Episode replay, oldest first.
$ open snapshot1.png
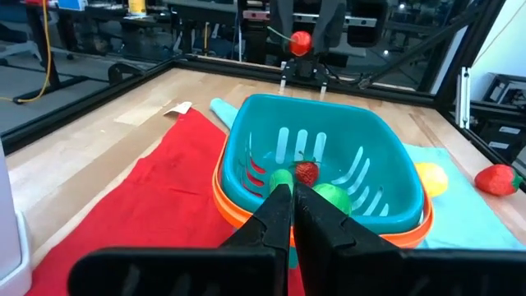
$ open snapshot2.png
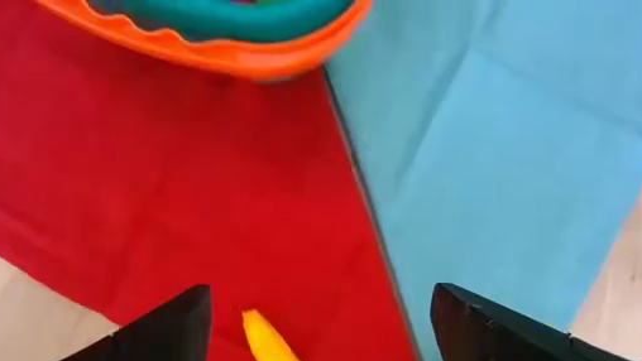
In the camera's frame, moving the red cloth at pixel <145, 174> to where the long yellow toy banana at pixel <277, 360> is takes 72 mm to the right, 97 mm down and 18 mm back.
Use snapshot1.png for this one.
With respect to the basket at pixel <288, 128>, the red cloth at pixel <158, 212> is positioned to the left in the frame.
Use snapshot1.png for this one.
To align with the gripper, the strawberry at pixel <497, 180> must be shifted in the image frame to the left.
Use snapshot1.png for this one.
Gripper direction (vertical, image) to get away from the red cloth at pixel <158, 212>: up.
